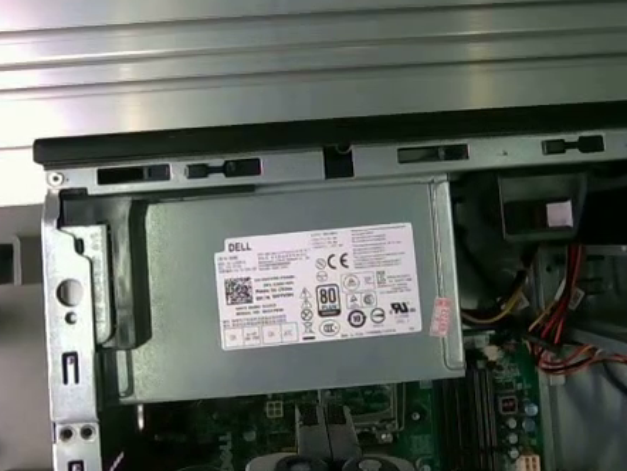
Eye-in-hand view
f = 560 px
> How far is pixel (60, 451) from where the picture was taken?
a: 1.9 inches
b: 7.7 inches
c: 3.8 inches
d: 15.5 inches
b: 7.7 inches
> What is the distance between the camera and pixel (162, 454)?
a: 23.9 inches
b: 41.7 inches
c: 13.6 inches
c: 13.6 inches
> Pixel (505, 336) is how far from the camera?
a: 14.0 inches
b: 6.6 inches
a: 14.0 inches
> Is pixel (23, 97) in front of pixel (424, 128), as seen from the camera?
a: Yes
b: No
b: No
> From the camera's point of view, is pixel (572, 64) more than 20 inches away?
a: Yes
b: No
b: No
